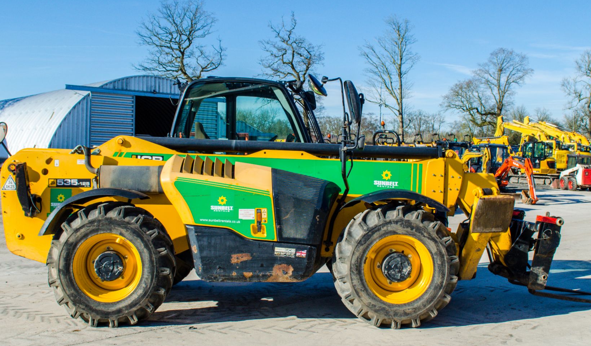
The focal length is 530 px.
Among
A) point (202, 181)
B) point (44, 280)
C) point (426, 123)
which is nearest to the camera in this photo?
point (202, 181)

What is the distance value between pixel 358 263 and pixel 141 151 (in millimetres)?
2292

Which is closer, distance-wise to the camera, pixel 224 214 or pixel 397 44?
pixel 224 214

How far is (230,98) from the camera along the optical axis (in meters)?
5.69

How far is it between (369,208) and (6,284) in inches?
167

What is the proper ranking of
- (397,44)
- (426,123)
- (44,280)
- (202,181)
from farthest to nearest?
1. (426,123)
2. (397,44)
3. (44,280)
4. (202,181)

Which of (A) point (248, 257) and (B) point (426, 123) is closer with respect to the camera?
(A) point (248, 257)

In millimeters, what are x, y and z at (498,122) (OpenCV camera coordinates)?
(13826, -3469, 35755)

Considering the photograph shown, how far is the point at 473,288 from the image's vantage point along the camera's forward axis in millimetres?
6264

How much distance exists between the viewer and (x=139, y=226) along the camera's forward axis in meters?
4.51

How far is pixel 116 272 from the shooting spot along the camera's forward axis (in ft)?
15.1

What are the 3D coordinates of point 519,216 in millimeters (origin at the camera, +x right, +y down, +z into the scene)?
(2296, 447, 5371)

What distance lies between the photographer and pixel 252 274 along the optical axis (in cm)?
463

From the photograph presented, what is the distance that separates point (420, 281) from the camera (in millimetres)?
4784

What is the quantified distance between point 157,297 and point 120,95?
19298 mm

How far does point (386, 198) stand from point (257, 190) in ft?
3.77

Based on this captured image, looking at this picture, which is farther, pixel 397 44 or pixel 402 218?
pixel 397 44

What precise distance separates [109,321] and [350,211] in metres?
2.38

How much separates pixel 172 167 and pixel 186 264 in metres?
1.47

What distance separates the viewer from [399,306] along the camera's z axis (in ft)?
15.3

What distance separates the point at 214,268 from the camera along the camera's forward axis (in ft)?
15.0

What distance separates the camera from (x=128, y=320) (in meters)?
4.55

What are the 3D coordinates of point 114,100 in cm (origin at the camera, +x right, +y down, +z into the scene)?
(-778, -311, 2266)
